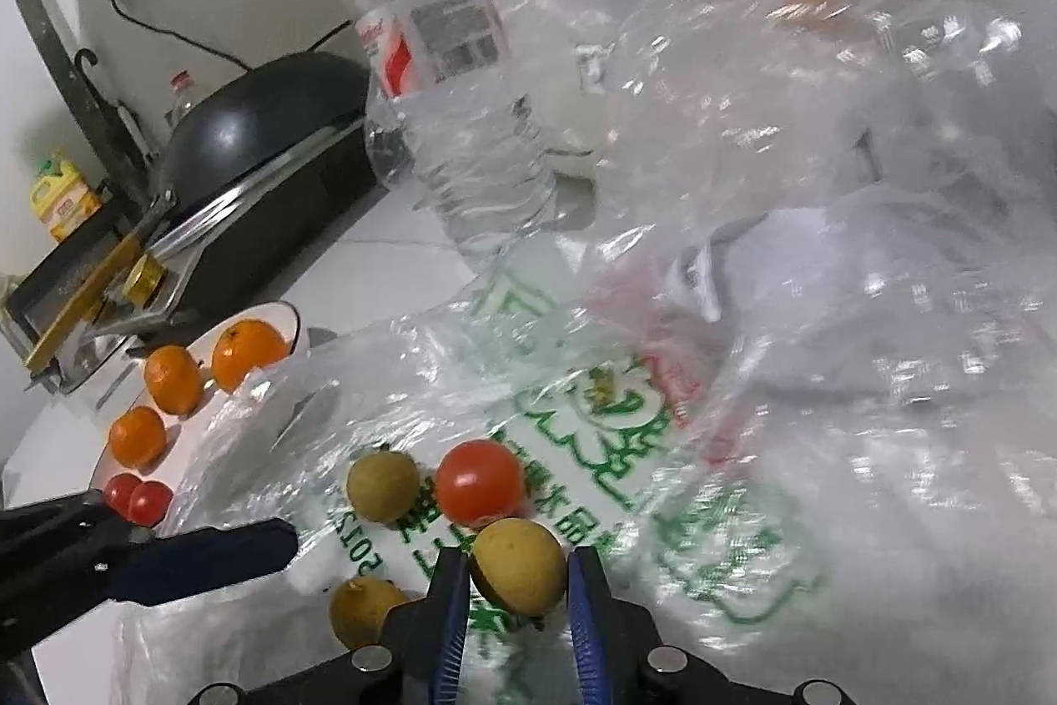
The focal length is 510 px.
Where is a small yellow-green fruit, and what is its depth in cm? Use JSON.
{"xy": [515, 556], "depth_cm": 11.6}
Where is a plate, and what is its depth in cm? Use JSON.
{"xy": [182, 432], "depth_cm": 27.4}
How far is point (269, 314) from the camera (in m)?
0.283
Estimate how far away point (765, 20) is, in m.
0.093
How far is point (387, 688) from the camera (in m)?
0.073
